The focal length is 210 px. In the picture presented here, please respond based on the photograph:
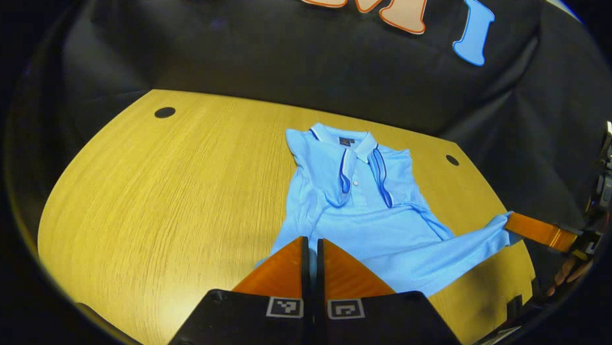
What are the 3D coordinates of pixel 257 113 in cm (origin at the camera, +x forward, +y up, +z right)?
(48.3, 16.2, -11.9)

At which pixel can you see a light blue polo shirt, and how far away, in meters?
(368,212), 0.321 meters

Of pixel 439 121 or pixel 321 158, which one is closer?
pixel 321 158

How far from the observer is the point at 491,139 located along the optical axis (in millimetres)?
481

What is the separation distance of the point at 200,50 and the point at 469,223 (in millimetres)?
784

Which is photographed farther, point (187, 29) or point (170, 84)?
point (170, 84)

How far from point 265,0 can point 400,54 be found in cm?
36.4

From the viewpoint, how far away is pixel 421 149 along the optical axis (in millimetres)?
529

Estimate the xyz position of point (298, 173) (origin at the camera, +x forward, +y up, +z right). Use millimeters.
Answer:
(349, -2, -13)

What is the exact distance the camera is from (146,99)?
421mm

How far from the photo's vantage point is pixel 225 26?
0.349 meters

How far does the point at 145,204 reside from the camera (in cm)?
23.8

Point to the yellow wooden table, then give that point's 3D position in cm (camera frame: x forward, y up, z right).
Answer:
[159,193], at (25.9, -4.0, -22.1)

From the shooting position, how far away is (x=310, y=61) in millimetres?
442

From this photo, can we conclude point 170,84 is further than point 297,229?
Yes

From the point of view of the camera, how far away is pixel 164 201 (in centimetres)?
25.4

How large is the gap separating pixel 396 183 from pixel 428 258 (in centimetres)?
18.6

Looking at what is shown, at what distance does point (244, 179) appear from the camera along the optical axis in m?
0.323

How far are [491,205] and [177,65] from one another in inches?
37.95
